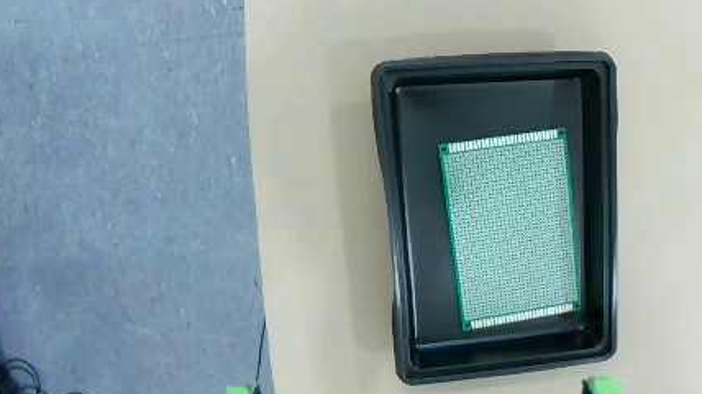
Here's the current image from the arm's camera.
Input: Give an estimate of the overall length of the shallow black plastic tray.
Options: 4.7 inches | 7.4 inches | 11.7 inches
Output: 7.4 inches
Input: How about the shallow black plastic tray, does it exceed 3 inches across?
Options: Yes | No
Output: Yes
